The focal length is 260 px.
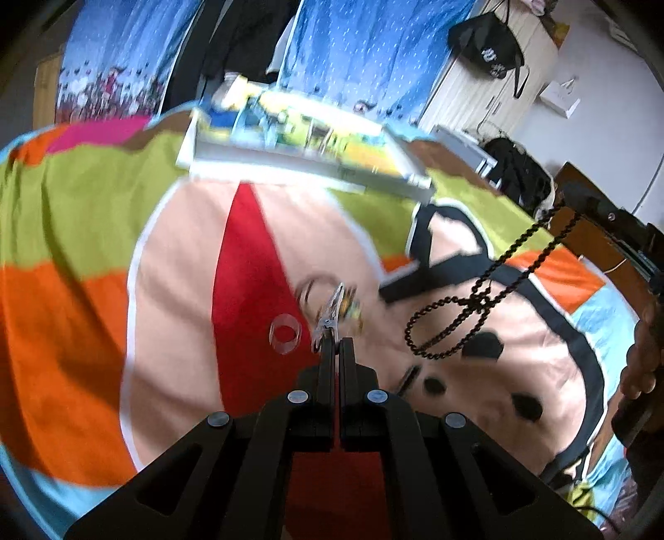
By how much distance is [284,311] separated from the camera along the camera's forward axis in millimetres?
249

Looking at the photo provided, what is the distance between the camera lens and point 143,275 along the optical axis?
17.4 cm

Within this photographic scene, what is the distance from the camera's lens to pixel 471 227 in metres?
0.446

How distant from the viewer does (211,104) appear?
0.269 m

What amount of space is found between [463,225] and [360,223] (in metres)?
0.259

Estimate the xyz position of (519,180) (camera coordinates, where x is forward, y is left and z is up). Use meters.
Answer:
(0.803, -0.785, 0.422)

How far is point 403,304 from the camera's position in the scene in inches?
12.19

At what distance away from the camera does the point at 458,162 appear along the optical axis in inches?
23.57

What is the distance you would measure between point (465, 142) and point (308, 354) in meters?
1.105

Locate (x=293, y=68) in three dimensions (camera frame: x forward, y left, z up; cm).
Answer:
(68.2, 14.6, 77.1)

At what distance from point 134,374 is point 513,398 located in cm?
42.8

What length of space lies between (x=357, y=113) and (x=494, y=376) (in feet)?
1.761

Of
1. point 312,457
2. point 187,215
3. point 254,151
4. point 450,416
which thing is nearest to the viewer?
point 450,416

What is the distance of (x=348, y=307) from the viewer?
0.280 metres

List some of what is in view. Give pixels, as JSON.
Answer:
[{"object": "hair clip", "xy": [332, 310]}, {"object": "black bead necklace", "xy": [477, 301]}, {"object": "bed", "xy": [83, 249]}]

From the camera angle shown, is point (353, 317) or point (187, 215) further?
point (353, 317)

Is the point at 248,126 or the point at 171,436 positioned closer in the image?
the point at 171,436

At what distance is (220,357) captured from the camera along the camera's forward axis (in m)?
0.193
